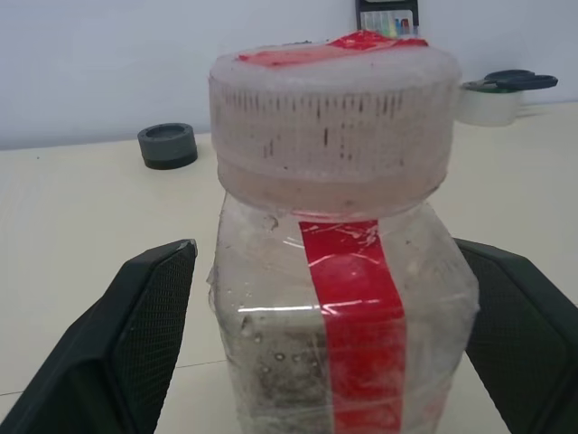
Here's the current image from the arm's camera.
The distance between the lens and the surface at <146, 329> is 6.7 centimeters.
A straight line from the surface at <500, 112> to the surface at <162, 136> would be 44.7 centimeters long.
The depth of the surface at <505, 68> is 52.2 centimeters.
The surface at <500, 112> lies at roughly 48.1 centimeters from the camera.
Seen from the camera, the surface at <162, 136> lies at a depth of 42.4 centimeters.
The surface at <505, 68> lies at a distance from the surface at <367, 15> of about 23.2 centimeters.
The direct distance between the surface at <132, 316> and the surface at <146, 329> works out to 0.6 centimeters.
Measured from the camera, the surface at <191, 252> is 9.6 centimeters away.
